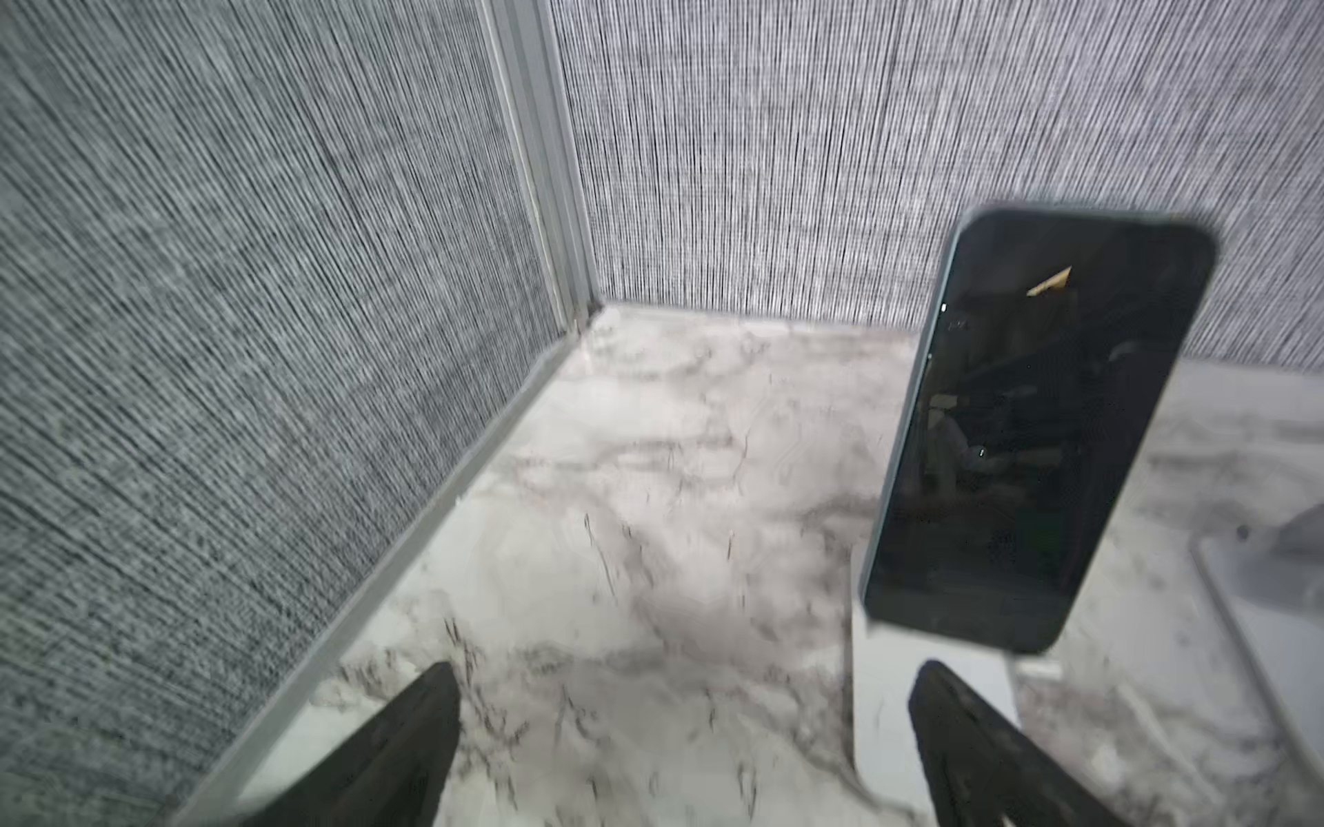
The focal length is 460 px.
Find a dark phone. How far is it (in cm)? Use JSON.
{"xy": [1069, 297], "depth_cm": 14.0}
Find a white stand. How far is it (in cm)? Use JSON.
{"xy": [889, 650], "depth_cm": 20.7}
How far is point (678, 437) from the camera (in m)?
0.323
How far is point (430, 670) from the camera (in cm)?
8.8
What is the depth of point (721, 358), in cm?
38.7
